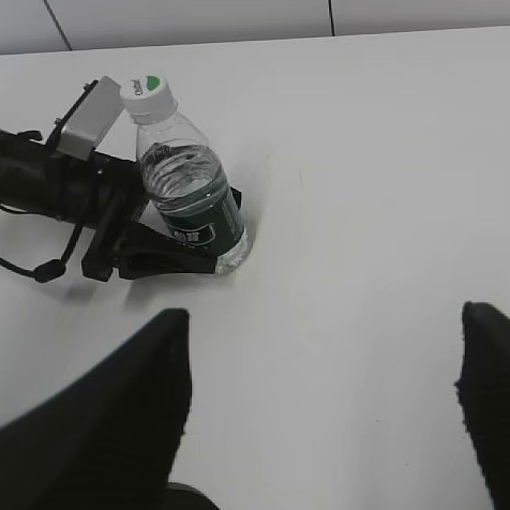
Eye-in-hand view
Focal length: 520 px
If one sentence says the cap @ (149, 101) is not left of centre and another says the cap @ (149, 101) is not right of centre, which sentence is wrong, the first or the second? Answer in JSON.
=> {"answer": "the first"}
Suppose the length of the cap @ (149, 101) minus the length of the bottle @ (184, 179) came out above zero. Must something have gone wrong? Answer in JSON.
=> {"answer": "yes"}
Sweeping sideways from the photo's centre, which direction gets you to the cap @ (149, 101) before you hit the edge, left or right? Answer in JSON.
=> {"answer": "left"}
